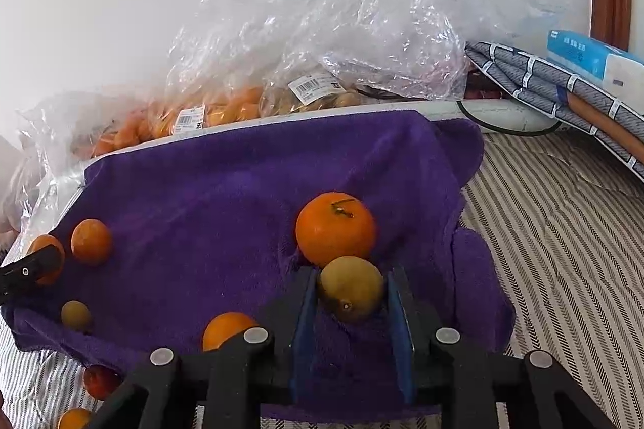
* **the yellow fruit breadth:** 0.8 inches
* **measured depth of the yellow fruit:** 4.3 inches
